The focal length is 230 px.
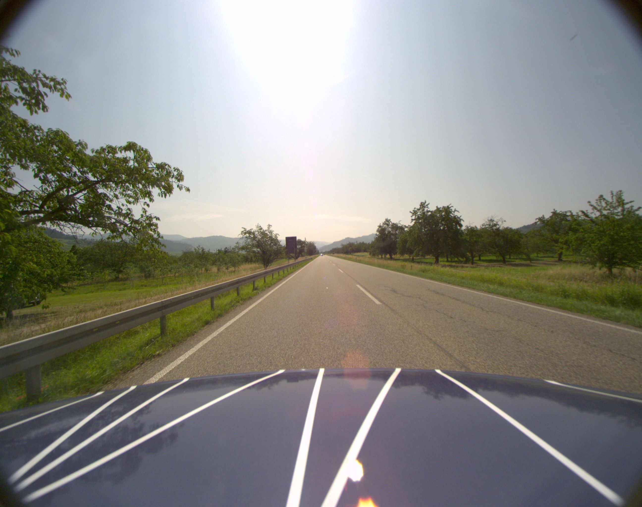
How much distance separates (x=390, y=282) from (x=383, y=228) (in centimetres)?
5487

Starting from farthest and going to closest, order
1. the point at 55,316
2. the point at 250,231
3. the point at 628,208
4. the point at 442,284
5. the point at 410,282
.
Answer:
the point at 250,231
the point at 628,208
the point at 55,316
the point at 410,282
the point at 442,284

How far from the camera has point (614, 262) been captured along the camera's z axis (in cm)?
1829

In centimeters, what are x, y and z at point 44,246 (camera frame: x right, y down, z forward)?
(-947, -33, 769)

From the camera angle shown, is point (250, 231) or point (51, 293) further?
point (250, 231)

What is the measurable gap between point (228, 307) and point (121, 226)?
4.04m

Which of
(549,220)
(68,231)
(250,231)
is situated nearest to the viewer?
(68,231)

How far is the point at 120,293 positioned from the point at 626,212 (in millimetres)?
47456

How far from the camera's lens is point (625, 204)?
17.0 metres

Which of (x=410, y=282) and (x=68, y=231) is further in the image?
(x=410, y=282)

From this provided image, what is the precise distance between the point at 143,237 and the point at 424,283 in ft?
39.5

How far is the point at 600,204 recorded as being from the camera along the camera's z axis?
704 inches

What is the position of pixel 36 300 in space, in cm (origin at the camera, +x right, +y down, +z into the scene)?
(-796, 125, 629)

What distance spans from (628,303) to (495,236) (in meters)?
48.7

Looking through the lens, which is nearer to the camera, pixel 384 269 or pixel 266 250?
pixel 384 269

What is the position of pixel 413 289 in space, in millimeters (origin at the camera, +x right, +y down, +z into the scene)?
(4034, 1462, 9955)

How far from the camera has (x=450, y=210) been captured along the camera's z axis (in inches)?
1605

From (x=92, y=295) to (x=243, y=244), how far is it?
697 inches

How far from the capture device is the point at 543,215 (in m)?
49.7

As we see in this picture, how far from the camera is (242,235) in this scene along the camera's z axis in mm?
27734

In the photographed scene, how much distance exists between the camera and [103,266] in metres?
58.9

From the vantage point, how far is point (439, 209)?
38042mm

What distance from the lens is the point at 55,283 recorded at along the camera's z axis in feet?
49.5
